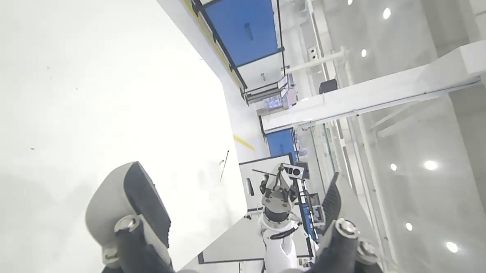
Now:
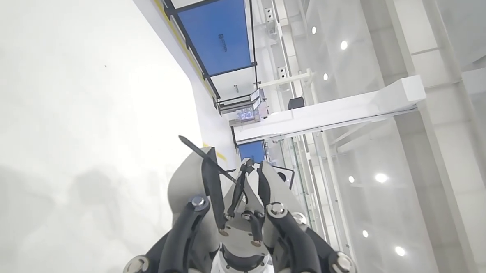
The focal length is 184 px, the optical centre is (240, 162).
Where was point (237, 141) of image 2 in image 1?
[265, 130]
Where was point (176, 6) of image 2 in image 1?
[203, 2]
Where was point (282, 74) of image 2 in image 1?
[312, 55]
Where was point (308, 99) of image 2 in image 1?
[342, 80]
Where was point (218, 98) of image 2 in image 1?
[245, 88]
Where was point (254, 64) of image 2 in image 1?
[282, 49]
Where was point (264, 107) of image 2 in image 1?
[293, 94]
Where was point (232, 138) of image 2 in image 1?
[260, 128]
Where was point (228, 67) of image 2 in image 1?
[255, 56]
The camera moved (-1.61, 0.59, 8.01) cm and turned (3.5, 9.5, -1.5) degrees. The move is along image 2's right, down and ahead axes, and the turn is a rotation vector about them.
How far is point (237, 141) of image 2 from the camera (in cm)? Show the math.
Same point in image 1: (265, 130)
Lens distortion: small
With the camera's turn undone = (265, 130) rotated by (-3.5, -9.5, 1.5) degrees = (235, 142)
Shift in x = 235 - 237 = -2 px, too small to triangulate
Depth ≈ 495.7 cm
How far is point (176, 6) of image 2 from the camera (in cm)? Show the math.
Same point in image 1: (203, 2)
Lens distortion: small
With the camera's turn undone = (203, 2) rotated by (-3.5, -9.5, 1.5) degrees = (177, 13)
Shift in y = 13 - 6 = 7 px, too small to triangulate
Depth ≈ 199.2 cm
